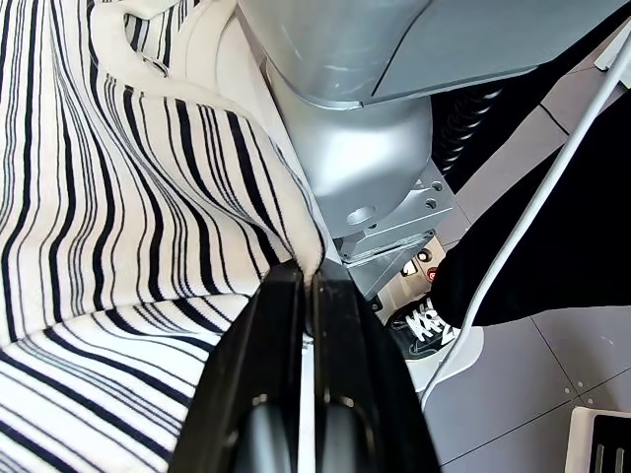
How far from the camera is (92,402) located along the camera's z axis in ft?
0.307

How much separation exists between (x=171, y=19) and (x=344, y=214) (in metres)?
0.150

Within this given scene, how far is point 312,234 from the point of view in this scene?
9.8 centimetres

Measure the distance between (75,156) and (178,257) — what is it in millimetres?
81

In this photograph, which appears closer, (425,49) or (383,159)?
(425,49)

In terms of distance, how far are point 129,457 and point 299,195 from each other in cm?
9.9

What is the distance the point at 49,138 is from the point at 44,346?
0.341ft

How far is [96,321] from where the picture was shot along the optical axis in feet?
0.333

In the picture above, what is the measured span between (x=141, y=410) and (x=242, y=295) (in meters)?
0.047

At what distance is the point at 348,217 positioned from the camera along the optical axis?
8.01 inches

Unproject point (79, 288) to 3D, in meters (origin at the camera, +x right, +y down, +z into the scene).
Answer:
(-0.084, 0.012, 0.106)

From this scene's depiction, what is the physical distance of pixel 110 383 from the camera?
9.7 centimetres

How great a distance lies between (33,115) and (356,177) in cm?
16.8

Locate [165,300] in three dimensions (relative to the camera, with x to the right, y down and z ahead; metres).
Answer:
(-0.054, 0.017, 0.106)

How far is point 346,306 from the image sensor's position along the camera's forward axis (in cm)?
6.9

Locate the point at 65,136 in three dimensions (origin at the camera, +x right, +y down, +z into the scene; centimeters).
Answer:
(-12.1, -5.6, 14.3)

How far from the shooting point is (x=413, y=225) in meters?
0.268

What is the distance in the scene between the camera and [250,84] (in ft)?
0.473

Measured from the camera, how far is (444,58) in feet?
0.360

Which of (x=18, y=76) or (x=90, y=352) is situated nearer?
(x=90, y=352)
